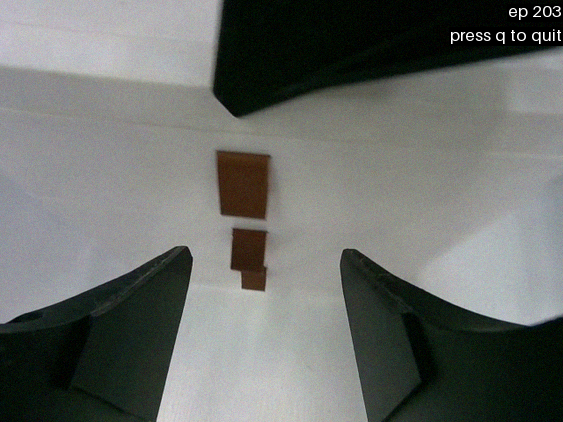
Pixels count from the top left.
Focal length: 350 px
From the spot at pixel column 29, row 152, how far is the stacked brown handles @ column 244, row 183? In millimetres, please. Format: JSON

{"estimate_mm": 88}

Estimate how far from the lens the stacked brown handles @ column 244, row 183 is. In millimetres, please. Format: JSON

{"estimate_mm": 139}

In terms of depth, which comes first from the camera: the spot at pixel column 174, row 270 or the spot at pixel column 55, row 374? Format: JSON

{"estimate": "spot at pixel column 55, row 374"}

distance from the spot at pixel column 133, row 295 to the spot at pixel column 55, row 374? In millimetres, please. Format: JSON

{"estimate_mm": 33}

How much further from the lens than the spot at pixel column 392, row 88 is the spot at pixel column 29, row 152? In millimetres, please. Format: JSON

{"estimate_mm": 39}

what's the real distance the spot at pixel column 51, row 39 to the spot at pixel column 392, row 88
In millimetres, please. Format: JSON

{"estimate_mm": 101}

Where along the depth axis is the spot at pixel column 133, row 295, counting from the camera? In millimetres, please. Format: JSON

{"estimate_mm": 94}

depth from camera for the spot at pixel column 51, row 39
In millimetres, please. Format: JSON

{"estimate_mm": 100}

